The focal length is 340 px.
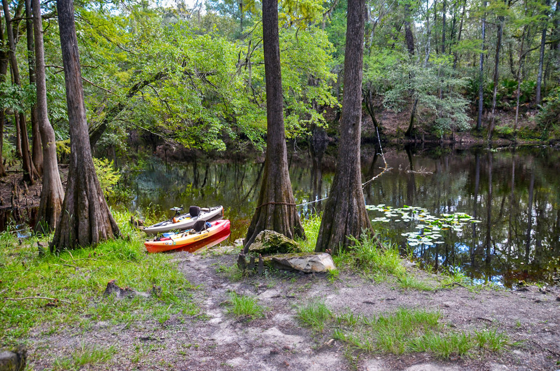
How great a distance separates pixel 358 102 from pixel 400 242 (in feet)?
14.2

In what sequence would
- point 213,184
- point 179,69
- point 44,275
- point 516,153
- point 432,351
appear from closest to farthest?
point 432,351 < point 44,275 < point 179,69 < point 213,184 < point 516,153

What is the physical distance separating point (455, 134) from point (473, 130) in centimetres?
161

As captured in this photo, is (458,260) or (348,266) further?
(458,260)

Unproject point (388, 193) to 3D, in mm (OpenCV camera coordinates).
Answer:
(4629, 352, 14594)

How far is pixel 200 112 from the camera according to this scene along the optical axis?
1289 centimetres

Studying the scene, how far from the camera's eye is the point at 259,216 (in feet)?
23.9

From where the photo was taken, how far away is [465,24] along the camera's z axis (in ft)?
127

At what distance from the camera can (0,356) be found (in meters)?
2.69

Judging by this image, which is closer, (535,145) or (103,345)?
(103,345)

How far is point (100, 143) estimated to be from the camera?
2323 cm

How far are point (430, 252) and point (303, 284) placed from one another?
4.25 metres

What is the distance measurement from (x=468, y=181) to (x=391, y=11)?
21.4m

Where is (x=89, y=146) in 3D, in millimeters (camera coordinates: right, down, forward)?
(-3986, -812, 7121)

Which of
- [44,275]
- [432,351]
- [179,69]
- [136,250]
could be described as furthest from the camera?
[179,69]

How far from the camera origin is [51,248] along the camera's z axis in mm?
6863

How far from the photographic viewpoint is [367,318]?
4.30m

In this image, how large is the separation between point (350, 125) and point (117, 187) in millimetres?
15634

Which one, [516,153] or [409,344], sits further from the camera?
[516,153]

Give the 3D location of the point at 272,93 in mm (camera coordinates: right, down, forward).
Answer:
(-151, -1888, 6957)

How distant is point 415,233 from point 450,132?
26357 mm

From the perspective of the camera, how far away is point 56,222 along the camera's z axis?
9031 millimetres

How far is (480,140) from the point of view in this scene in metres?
31.7
